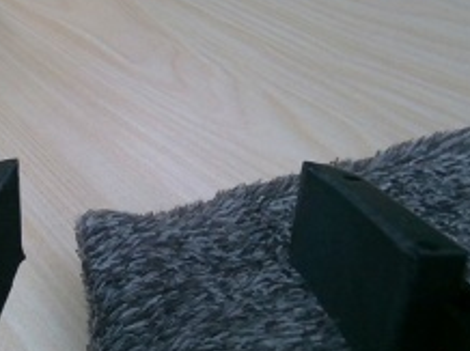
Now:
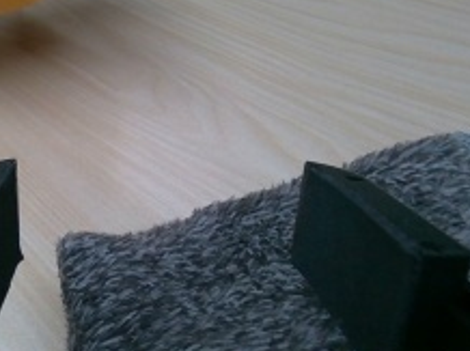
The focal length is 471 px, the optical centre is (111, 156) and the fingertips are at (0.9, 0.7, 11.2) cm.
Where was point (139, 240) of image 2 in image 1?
[162, 220]
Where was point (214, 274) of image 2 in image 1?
[241, 260]
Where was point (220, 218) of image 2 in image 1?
[248, 202]
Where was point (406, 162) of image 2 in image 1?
[446, 153]
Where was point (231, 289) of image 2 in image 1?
[259, 276]
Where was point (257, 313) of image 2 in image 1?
[287, 302]
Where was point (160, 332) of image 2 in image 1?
[186, 318]
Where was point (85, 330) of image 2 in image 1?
[108, 313]
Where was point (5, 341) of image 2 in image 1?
[17, 318]
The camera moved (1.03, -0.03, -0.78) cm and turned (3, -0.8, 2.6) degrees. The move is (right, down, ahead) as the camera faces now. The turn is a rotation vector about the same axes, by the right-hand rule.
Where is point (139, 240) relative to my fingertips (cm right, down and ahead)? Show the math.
Same point in image 1: (162, 220)
Lens distortion: small
With the camera's turn undone = (162, 220) rotated by (-3, 0.8, -2.6) degrees = (173, 243)
Shift in x = 173 - 139 = 34 px
Pixels from centre = 173 - 111 = 62 px
Depth = (focal length * move right - pixels from centre * move ahead) / shift = (471 * 1.03 - 62 * (-0.78)) / 34 = (485.13 - (-48.36)) / 34 = 533.49 / 34 = 15.7 cm
Right of the camera = (x - centre x) * depth / focal length = (139 - 111) * 15.7 / 471 = 0.9 cm
Down from the camera = (y - centre y) * depth / focal length = (240 - 156) * 15.7 / 471 = 2.8 cm
Offset = (right, down, depth) - fingertips = (0.9, 2.8, 15.7) - (0.9, 0.7, 11.2) = (0.0, 2.1, 4.5) cm
Is that point where the fingertips would close? no
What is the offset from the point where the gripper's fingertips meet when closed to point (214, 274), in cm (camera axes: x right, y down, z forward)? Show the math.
Same point in image 1: (241, 260)
Lens distortion: small
With the camera's turn undone = (241, 260) rotated by (-3, 0.8, -2.6) degrees = (255, 280)
Shift in x = 255 - 214 = 41 px
Pixels from centre = 255 - 111 = 144 px
Depth = (focal length * move right - pixels from centre * move ahead) / shift = (471 * 1.03 - 144 * (-0.78)) / 41 = (485.13 - (-112.32)) / 41 = 597.45 / 41 = 14.6 cm
Right of the camera = (x - centre x) * depth / focal length = (214 - 111) * 14.6 / 471 = 3.2 cm
Down from the camera = (y - centre y) * depth / focal length = (274 - 156) * 14.6 / 471 = 3.7 cm
Offset = (right, down, depth) - fingertips = (3.2, 3.7, 14.6) - (0.9, 0.7, 11.2) = (2.3, 3.0, 3.4) cm
Is that point where the fingertips would close? no
